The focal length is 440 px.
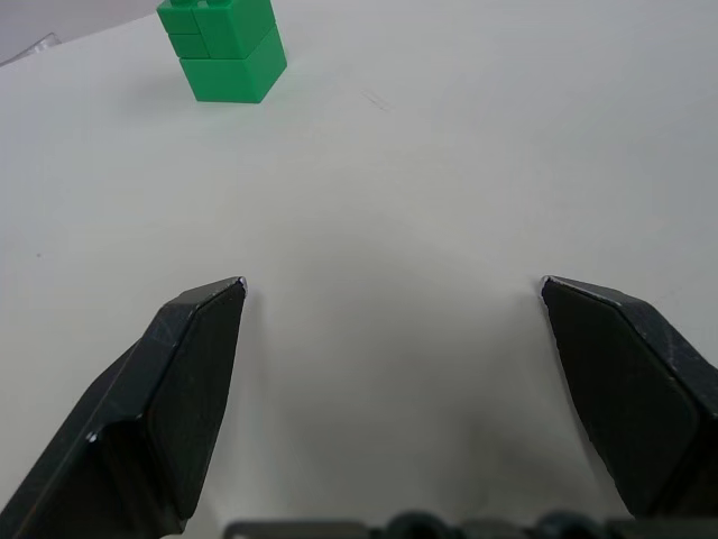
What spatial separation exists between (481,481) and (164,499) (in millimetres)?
54

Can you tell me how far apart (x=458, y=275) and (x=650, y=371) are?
0.166 feet

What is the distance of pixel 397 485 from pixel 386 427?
0.011m

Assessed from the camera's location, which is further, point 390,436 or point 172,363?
point 390,436

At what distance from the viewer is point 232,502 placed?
3.26 inches

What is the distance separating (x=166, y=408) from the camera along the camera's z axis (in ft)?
0.203

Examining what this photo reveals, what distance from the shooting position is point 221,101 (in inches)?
7.46

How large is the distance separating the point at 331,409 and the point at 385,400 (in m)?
0.011

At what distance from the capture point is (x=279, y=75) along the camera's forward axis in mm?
199

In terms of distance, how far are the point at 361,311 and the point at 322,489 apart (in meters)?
0.039

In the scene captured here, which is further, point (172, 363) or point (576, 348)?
point (576, 348)

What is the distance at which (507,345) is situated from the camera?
0.096 metres

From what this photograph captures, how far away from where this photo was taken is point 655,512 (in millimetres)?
64

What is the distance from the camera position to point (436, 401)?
0.090 m

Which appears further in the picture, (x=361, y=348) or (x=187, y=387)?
(x=361, y=348)

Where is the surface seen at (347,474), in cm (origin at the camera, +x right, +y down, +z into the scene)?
(-0.2, 3.9, 8.4)

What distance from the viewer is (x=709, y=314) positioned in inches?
3.87

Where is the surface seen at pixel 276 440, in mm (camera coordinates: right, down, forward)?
(-17, 34, 89)

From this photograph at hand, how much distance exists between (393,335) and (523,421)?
0.105 feet

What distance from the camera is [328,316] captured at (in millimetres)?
106

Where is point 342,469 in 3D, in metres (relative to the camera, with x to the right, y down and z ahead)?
(-0.003, 0.038, 0.084)
